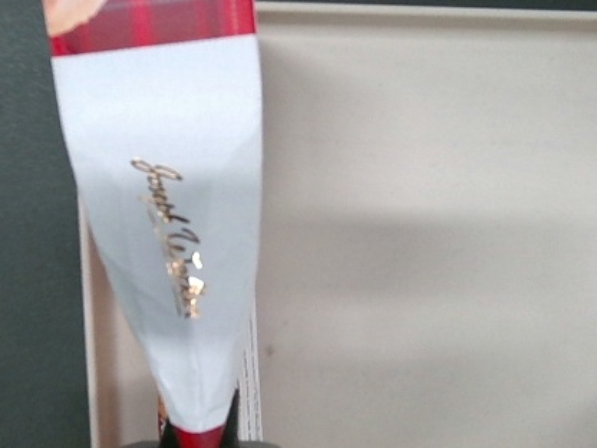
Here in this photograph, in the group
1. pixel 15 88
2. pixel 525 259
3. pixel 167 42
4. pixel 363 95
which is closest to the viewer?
pixel 167 42

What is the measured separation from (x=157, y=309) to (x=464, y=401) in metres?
0.169

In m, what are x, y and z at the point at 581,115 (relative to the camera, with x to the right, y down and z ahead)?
(0.113, -0.043, 0.235)

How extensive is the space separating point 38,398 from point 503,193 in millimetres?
198

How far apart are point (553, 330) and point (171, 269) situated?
0.190 m

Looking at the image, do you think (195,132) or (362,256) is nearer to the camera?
(195,132)

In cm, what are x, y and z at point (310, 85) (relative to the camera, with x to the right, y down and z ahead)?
(0.4, -5.1, 20.9)

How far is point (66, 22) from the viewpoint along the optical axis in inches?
4.07

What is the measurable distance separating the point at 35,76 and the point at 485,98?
169mm

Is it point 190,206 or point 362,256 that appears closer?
point 190,206

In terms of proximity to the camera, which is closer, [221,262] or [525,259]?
[221,262]

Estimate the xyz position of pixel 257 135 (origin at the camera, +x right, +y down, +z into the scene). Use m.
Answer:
(-0.009, -0.018, 0.114)

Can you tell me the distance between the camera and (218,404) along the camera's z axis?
12.0 centimetres

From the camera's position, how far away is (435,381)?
23.5cm

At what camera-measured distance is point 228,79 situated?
0.110m

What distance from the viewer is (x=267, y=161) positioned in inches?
8.20

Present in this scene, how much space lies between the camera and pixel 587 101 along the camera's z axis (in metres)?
0.235

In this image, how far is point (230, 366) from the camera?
120 mm

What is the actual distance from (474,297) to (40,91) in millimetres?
185

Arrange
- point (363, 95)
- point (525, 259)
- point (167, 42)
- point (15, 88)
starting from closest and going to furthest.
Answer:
1. point (167, 42)
2. point (15, 88)
3. point (363, 95)
4. point (525, 259)

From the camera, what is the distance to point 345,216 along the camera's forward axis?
21.8cm

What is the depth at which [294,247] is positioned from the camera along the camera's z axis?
215mm

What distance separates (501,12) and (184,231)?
0.557 ft
